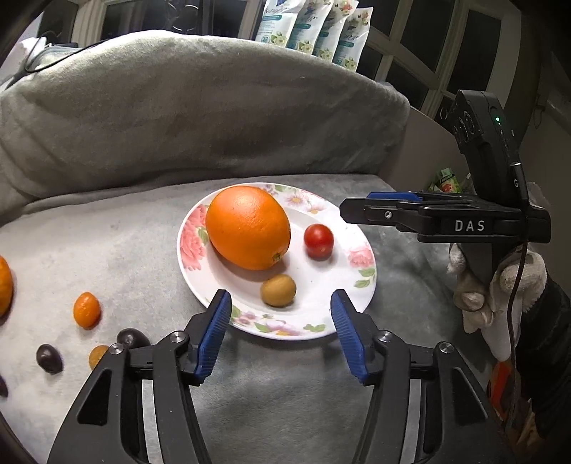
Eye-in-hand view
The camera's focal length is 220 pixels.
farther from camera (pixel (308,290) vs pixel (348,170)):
pixel (348,170)
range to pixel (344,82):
26 centimeters
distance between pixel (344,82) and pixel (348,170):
17 centimeters
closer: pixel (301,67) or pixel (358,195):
pixel (301,67)
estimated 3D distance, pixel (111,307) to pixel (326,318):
17 centimeters
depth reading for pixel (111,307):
13 centimeters
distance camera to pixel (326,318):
15 centimeters
